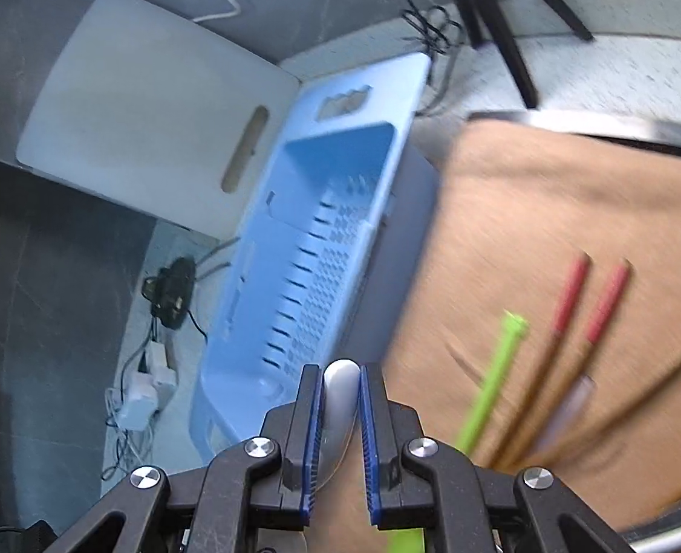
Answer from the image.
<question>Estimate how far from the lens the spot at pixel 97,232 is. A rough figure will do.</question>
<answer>26 inches</answer>
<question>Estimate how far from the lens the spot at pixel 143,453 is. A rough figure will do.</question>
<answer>24 inches</answer>
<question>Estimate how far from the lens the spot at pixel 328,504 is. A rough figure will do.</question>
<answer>10 inches</answer>
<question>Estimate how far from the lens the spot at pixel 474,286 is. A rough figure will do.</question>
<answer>9 inches</answer>
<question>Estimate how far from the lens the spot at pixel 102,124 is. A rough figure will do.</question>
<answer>16 inches</answer>
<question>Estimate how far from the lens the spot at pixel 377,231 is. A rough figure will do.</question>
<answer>9 inches</answer>
